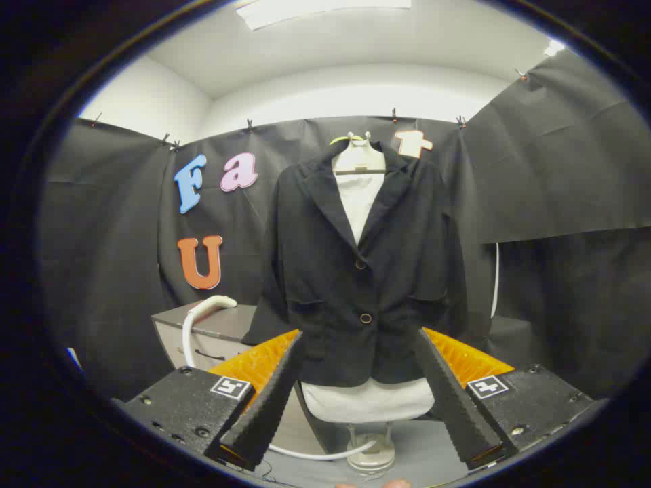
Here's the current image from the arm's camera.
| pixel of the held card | can't see any held card |
